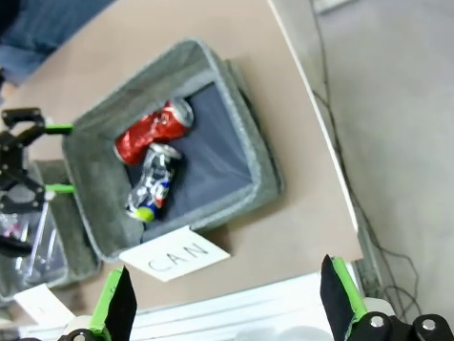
I need the actual distance from the dented red can at (153, 129) to the crushed black can at (153, 181), not the on-screen one.
a) 5.2 cm b) 7.9 cm c) 3.4 cm d) 12.0 cm
b) 7.9 cm
Range to the dented red can at (153, 129)?
a) 90.2 cm b) 50.9 cm c) 160.0 cm d) 283.8 cm
b) 50.9 cm
Quick check: width of the crushed black can at (153, 181)?
a) 4.7 cm b) 36.7 cm c) 18.5 cm d) 9.3 cm
a) 4.7 cm
